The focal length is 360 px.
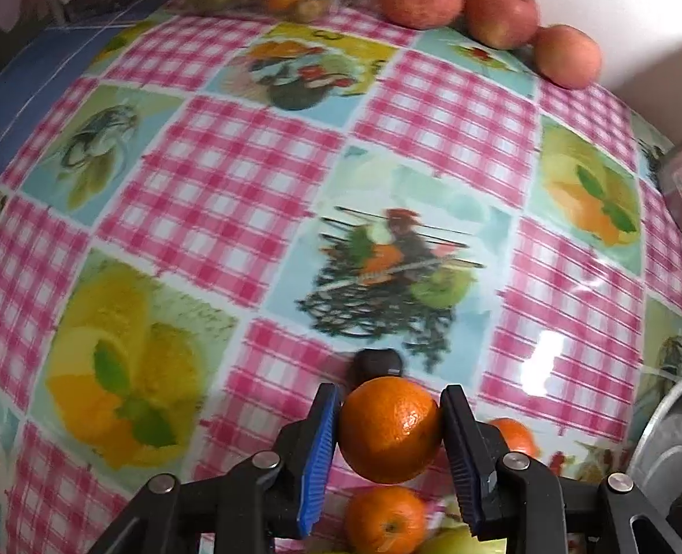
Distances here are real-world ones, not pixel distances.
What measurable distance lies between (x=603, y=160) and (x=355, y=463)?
0.305 meters

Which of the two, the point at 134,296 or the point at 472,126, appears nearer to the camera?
the point at 134,296

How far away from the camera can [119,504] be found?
0.135 m

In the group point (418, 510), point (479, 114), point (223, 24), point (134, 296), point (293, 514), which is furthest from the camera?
point (223, 24)

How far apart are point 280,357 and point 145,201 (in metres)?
0.129

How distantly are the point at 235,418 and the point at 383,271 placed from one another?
0.107 meters

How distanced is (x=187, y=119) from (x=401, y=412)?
0.228 m

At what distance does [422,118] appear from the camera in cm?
22.4

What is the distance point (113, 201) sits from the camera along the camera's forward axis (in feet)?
0.631

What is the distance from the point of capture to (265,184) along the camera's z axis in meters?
0.200

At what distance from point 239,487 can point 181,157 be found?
20.2 centimetres

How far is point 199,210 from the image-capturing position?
19.3 cm

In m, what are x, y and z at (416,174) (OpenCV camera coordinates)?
(0.045, -0.063, 0.208)

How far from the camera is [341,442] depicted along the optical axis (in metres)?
0.101

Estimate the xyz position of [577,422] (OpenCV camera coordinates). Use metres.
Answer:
(0.139, 0.086, 0.164)

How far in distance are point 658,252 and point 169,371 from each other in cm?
36.3

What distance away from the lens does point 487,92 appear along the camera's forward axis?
0.242 meters

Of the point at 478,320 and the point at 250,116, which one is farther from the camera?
the point at 250,116

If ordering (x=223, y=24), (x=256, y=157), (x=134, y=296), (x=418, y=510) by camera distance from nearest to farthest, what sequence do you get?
1. (x=418, y=510)
2. (x=134, y=296)
3. (x=256, y=157)
4. (x=223, y=24)

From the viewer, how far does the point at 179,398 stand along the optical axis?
0.159 m

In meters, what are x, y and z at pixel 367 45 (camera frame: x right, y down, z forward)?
(0.016, -0.194, 0.251)

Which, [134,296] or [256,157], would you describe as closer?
[134,296]

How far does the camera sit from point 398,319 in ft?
0.589
